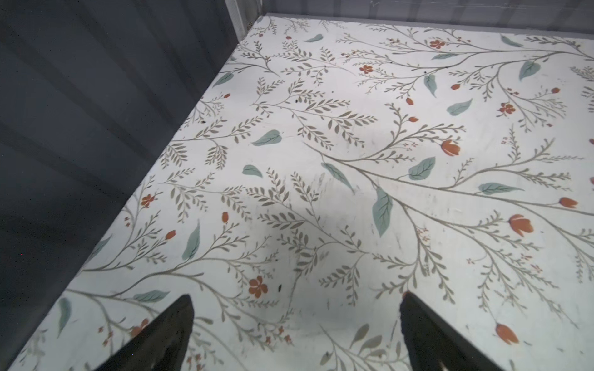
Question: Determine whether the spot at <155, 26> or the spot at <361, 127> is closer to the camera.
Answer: The spot at <361, 127>.

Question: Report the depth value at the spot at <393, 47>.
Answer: 26.3cm.

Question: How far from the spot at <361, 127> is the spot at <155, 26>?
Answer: 26.6cm.

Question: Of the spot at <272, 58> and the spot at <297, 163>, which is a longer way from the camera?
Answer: The spot at <272, 58>.

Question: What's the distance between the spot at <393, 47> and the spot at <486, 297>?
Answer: 26.2cm.

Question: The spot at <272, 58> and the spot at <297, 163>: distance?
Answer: 16.2cm.

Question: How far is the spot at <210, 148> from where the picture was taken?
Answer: 22.6cm.

